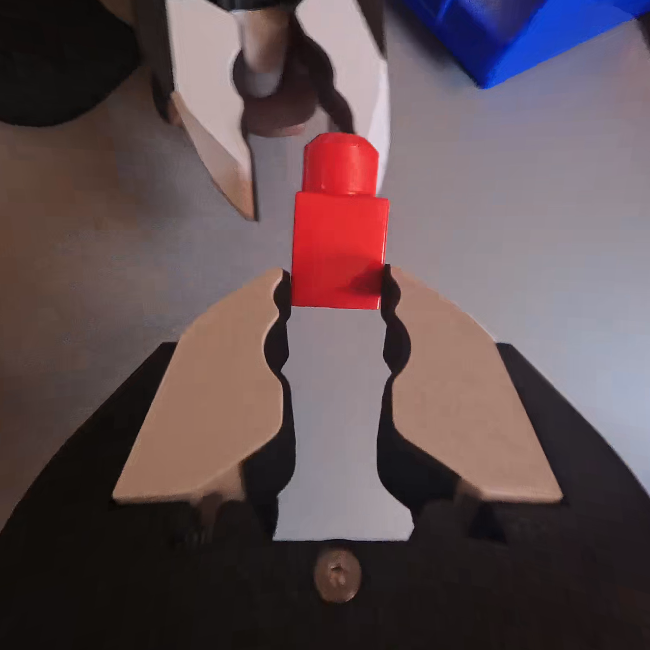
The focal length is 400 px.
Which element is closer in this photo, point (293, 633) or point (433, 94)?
point (293, 633)

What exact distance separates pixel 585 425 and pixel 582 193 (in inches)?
11.34

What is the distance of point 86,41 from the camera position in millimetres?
254

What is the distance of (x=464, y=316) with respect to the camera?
0.333ft

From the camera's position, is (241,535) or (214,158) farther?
(214,158)

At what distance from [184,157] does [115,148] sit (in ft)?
0.144

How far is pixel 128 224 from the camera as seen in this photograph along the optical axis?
0.243m

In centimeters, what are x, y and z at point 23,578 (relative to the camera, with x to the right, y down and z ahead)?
(-4.0, 3.3, 5.7)

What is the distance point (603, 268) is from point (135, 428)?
312mm

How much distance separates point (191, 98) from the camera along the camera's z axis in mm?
145

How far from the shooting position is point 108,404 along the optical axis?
0.266 feet

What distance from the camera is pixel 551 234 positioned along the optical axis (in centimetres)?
27.6

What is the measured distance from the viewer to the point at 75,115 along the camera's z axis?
10.06 inches

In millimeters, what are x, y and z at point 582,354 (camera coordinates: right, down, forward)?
(168, 18, 254)

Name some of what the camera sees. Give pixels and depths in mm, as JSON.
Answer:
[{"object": "single red block", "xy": [338, 234], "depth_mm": 131}]

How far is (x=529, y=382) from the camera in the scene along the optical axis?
83mm

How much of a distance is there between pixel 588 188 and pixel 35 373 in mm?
386

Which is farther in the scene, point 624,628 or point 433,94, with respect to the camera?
point 433,94
